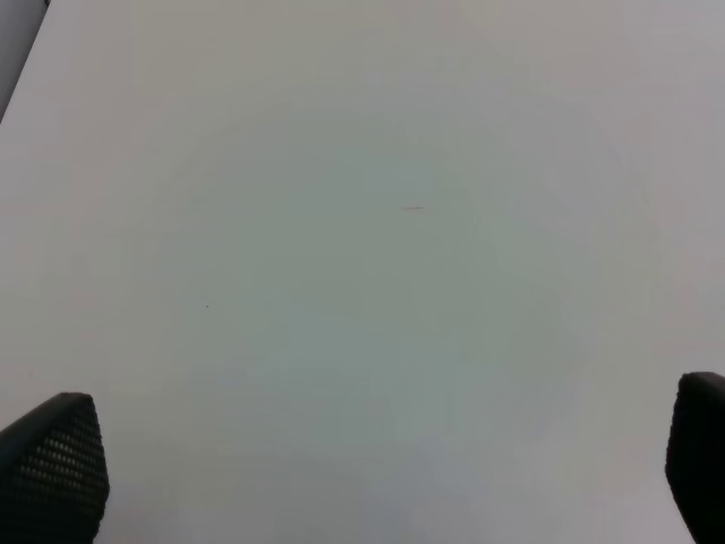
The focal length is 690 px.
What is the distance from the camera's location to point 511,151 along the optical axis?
19.05 inches

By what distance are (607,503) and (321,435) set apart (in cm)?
15.1

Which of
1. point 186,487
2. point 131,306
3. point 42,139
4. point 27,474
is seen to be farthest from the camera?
point 42,139

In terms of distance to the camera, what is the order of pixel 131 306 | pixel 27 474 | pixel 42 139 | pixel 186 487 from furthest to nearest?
1. pixel 42 139
2. pixel 131 306
3. pixel 186 487
4. pixel 27 474

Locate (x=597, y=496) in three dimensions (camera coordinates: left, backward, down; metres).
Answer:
(-0.118, -0.356, 0.114)

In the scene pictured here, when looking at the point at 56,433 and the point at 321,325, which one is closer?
the point at 56,433

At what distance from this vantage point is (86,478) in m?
0.11

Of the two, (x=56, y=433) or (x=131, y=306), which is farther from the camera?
(x=131, y=306)

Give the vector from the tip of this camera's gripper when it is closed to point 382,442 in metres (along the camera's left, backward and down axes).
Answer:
(-0.005, -0.252, 0.063)

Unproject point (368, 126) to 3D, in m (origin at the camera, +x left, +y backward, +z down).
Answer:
(-0.002, -0.496, -0.106)

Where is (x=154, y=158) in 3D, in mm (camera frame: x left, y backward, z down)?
(146, -479, -80)

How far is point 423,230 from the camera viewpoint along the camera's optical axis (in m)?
0.45

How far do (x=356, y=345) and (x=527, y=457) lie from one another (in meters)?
0.11

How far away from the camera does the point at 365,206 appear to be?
45.8cm

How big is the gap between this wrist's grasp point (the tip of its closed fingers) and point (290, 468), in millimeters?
258

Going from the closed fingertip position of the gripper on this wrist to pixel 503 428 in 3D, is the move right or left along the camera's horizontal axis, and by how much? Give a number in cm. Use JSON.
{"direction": "right", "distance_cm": 7.1}

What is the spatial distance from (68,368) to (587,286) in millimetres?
309

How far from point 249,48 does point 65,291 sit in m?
0.24

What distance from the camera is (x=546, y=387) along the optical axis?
0.39 meters

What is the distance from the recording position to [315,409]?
38.1cm

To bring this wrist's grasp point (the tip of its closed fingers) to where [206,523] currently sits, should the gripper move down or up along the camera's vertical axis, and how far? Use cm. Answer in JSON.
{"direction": "down", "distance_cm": 9.7}

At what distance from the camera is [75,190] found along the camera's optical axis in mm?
464

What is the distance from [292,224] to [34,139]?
0.650 feet

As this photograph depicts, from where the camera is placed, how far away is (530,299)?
0.42 metres

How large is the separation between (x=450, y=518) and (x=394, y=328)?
0.11 metres

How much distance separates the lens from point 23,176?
0.47 metres

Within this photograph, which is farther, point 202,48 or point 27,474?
point 202,48
